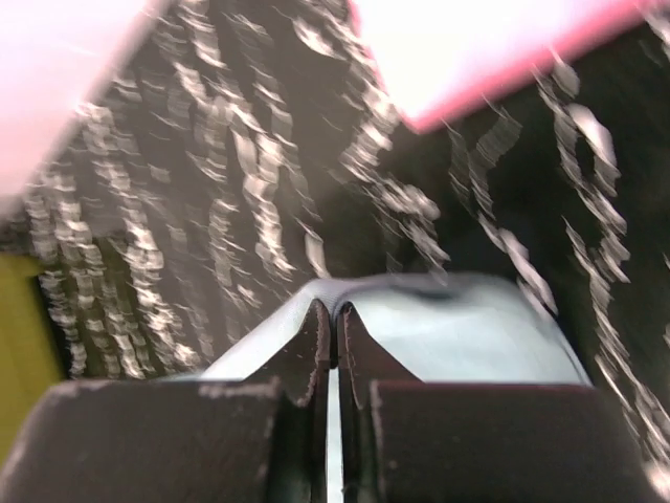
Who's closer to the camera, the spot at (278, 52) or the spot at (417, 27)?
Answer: Pretty sure it's the spot at (417, 27).
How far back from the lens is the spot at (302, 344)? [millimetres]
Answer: Depth: 101 mm.
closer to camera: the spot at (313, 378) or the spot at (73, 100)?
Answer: That would be the spot at (313, 378).
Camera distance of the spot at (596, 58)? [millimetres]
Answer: Around 203 mm.
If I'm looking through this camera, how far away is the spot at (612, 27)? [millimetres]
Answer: About 184 mm from the camera.
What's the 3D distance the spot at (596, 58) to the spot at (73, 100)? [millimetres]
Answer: They're about 517 mm apart.
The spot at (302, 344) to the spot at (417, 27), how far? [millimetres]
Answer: ~199 mm
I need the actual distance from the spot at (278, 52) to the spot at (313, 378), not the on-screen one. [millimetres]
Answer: Estimated: 303 mm.
